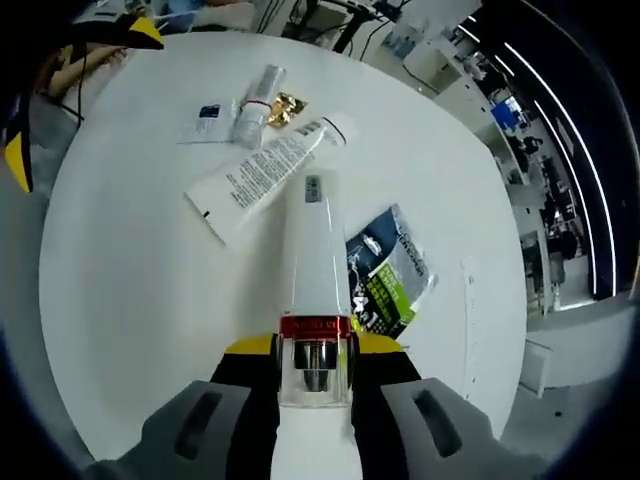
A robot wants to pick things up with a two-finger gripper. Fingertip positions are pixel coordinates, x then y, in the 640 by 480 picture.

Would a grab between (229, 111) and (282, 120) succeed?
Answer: Yes

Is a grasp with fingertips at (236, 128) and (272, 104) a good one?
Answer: No

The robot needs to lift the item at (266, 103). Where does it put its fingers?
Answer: [[241, 100], [281, 111]]

